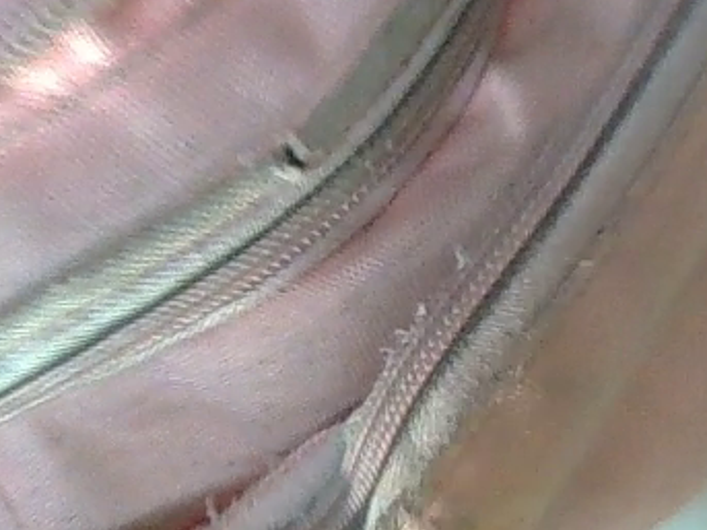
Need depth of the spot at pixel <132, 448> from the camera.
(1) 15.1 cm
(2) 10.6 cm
(1) 15.1 cm
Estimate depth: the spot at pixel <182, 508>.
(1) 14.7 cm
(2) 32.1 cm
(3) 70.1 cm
(1) 14.7 cm
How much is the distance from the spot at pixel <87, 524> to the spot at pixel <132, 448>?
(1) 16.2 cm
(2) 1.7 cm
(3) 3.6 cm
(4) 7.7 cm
(2) 1.7 cm
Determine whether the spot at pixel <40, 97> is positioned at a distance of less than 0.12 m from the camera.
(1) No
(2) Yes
(1) No
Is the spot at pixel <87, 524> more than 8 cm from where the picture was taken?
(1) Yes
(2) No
(1) Yes
